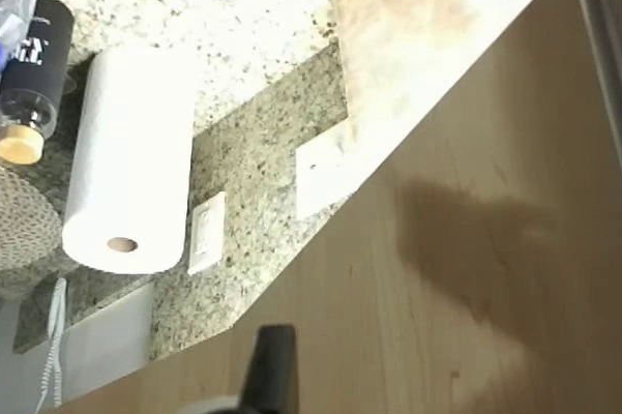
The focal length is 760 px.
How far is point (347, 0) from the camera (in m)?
0.976
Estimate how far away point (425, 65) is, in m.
0.861
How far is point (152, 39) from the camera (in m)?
1.072
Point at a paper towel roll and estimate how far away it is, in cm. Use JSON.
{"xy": [123, 233], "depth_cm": 98.1}
